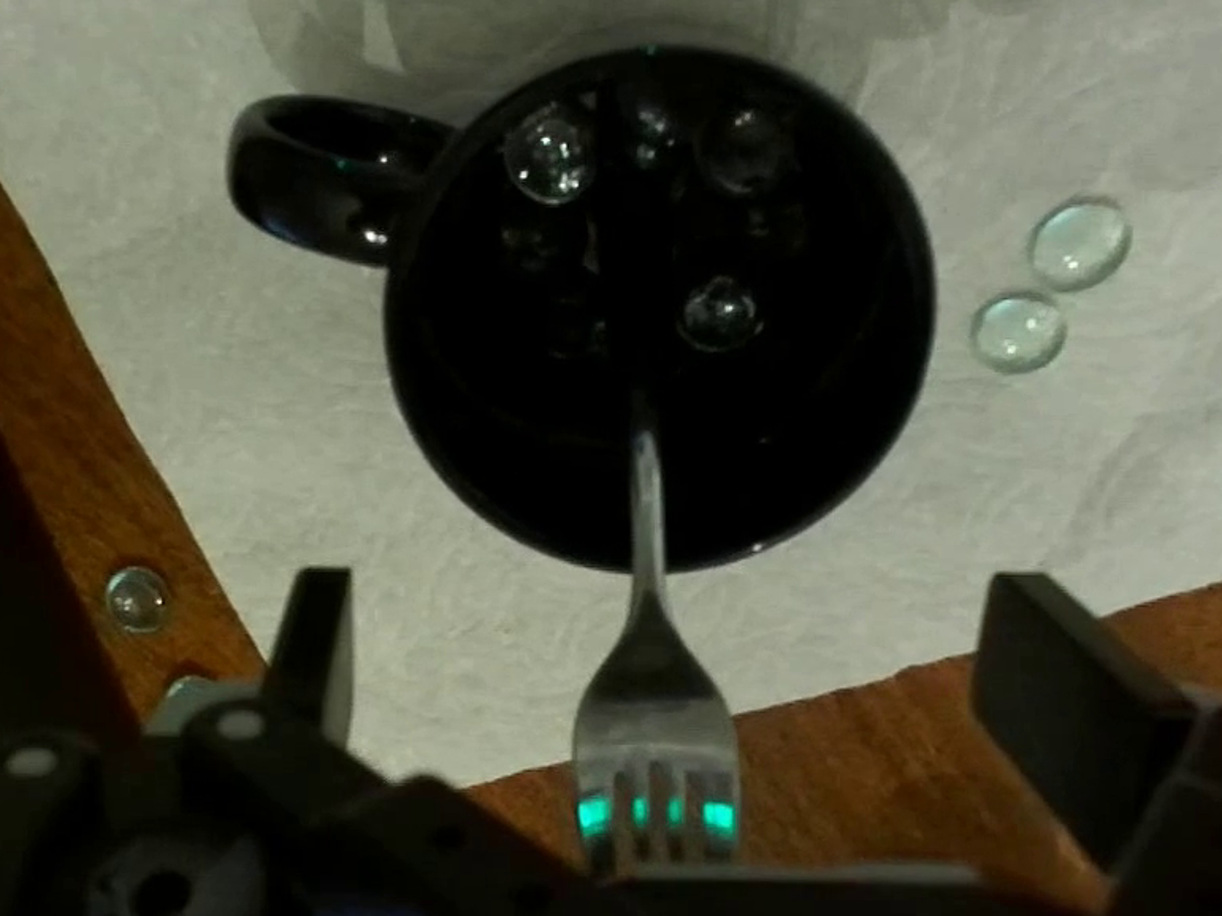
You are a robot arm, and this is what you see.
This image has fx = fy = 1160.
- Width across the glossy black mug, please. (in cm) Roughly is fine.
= 8
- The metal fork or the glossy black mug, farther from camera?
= glossy black mug
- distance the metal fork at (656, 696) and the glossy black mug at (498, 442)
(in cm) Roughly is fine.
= 5
